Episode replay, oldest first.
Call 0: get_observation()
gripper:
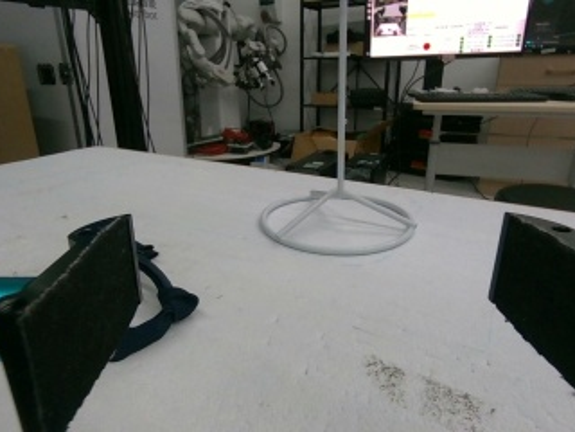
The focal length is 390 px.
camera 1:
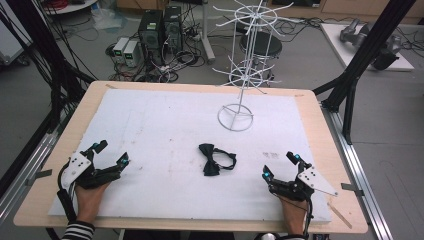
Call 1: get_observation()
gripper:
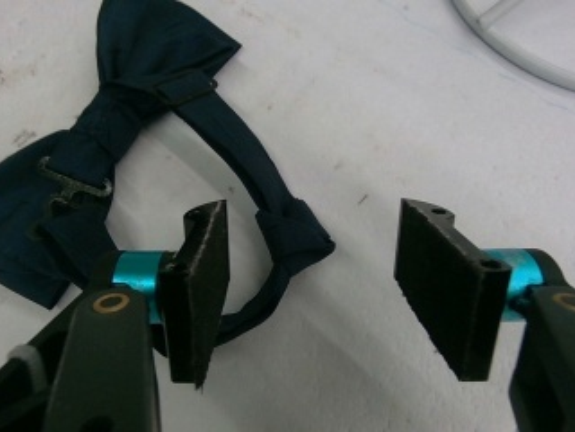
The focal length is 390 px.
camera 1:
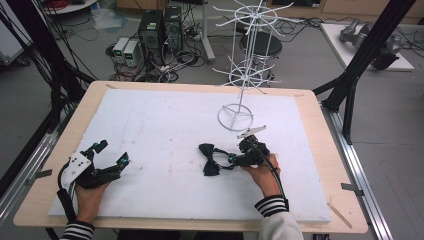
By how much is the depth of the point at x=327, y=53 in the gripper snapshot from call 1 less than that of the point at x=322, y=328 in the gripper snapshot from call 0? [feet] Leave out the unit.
0.2
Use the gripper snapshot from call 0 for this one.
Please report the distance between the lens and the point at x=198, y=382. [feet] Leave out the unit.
0.6
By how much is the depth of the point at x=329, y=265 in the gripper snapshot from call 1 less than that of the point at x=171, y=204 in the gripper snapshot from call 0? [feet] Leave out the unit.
0.9
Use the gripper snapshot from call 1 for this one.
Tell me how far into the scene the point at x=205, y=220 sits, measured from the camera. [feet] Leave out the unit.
0.3
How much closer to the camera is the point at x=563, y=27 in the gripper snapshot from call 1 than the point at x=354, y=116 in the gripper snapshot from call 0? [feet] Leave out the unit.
11.0
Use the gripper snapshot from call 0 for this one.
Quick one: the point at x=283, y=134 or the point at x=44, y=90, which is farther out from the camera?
point at x=283, y=134
